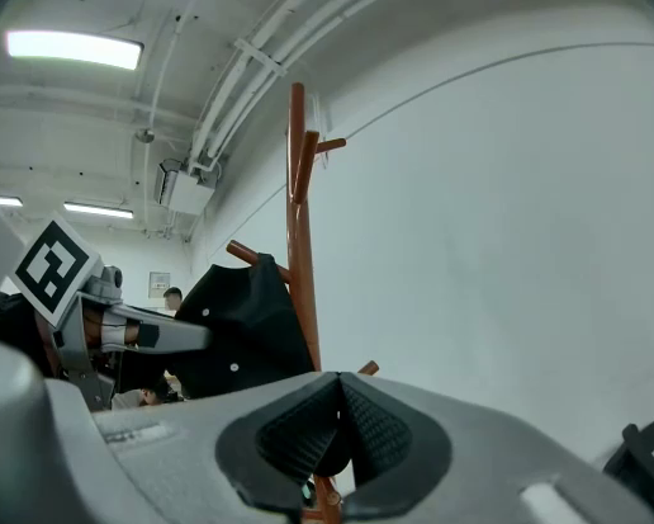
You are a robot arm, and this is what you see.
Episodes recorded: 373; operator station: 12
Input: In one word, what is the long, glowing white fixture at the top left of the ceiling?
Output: Light
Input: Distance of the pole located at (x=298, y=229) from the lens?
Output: Roughly 255 millimetres
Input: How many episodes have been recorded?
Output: 373 episodes
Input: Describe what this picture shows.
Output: A wide-angle view over a gripper's black jaws shows a brown wooden stand with pegs and a black cloth item beside it, in a white room with pipes and strip lights overhead.
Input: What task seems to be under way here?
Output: Someone seems to be using hand-held grippers to hang a dark item on a stand or take it off.
